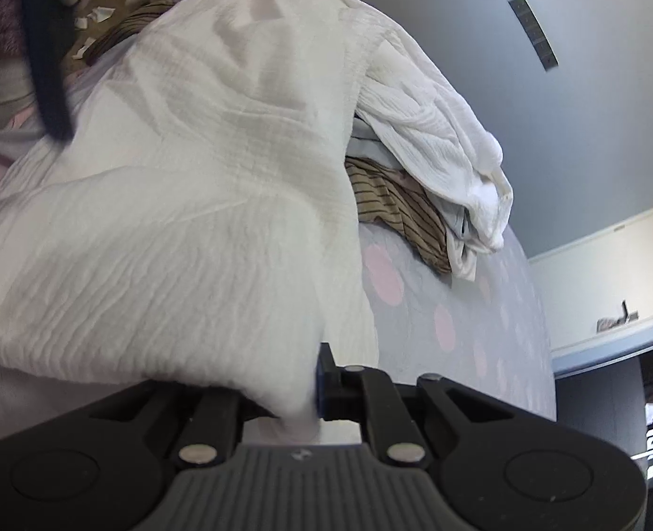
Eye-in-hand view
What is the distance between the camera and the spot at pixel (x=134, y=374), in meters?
about 0.080 meters
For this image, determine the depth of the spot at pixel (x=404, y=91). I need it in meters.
about 0.417 meters
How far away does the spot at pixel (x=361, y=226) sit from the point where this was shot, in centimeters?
about 39.8 centimeters
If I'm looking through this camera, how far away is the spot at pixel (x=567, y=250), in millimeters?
about 2374 millimeters
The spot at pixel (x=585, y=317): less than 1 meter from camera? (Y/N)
N
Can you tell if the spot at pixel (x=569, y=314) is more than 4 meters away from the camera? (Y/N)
N
